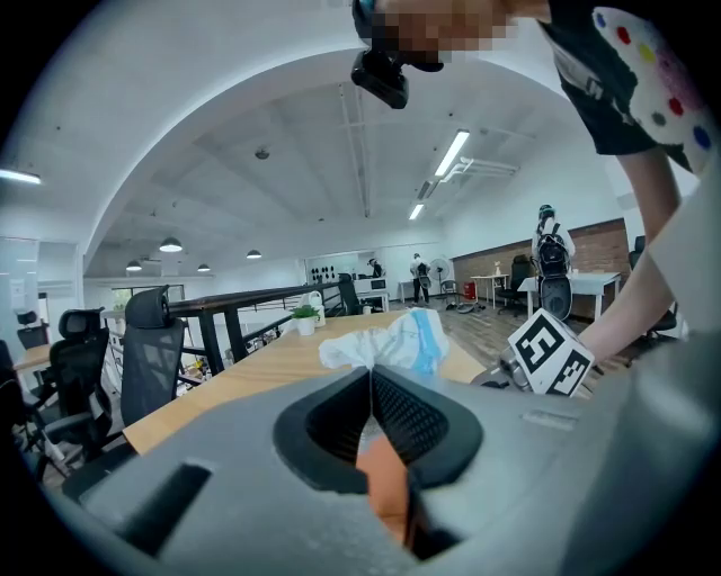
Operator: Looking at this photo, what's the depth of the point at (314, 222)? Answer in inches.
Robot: around 220.1 inches
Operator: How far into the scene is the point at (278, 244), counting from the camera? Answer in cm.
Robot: around 550.3 centimeters
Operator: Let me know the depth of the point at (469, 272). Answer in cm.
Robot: around 482.1 centimeters
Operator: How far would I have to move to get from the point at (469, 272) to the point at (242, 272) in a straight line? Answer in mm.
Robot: around 7644 millimeters
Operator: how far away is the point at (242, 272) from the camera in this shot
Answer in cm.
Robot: around 530.3 centimeters
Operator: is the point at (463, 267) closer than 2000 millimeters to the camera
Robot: nope
